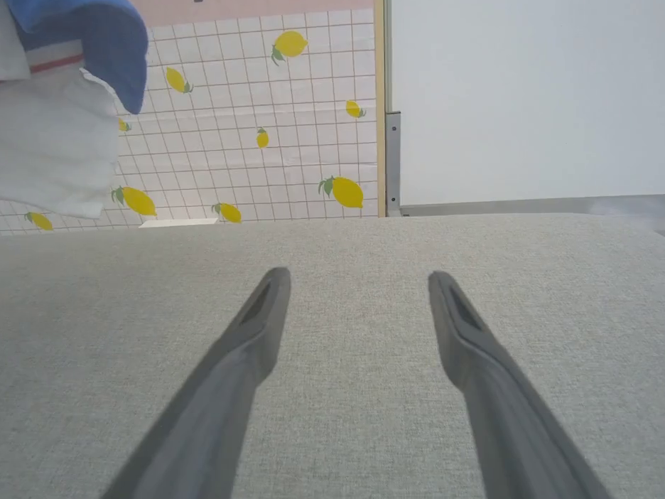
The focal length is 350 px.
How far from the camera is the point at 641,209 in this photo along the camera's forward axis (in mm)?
1070

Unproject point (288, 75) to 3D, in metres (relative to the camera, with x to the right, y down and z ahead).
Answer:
(-0.095, -0.391, 0.786)

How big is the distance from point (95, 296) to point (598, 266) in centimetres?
46.2

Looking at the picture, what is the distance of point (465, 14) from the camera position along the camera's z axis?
32.63 inches

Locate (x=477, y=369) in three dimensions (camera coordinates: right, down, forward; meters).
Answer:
(0.031, 0.025, 0.072)

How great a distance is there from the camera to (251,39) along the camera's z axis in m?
0.76

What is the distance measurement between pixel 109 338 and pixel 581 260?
1.362 feet

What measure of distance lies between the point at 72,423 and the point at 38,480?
33mm

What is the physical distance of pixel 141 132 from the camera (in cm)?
87.8

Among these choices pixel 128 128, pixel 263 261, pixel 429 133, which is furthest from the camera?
pixel 429 133

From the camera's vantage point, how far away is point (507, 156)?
39.23 inches

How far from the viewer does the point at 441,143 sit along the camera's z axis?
994mm

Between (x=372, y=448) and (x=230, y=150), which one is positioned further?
(x=230, y=150)

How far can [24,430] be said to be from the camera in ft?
0.69

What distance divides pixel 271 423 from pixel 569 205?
1193mm

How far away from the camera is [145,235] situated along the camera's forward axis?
1.427 feet

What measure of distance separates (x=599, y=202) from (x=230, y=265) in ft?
3.92

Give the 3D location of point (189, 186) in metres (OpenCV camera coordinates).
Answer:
(-0.376, -0.167, 0.944)

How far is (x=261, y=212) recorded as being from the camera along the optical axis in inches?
38.01

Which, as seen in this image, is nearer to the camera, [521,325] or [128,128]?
[521,325]

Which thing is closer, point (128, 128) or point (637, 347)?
point (637, 347)

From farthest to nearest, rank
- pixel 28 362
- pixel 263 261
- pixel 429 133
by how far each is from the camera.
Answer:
1. pixel 429 133
2. pixel 263 261
3. pixel 28 362
